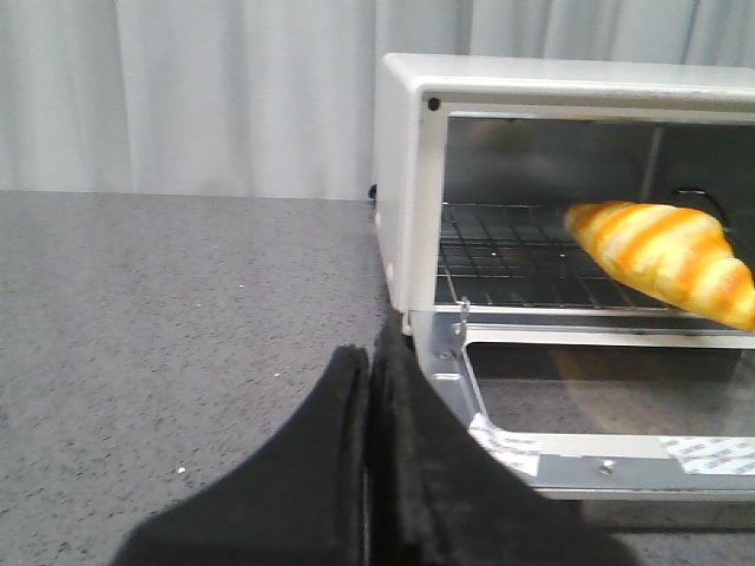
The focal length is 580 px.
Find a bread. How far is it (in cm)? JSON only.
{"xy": [664, 250], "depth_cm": 37.1}
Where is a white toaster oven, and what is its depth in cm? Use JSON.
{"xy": [625, 389], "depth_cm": 41.2}
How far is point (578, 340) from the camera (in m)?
0.402
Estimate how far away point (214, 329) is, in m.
0.464
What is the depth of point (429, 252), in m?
0.395
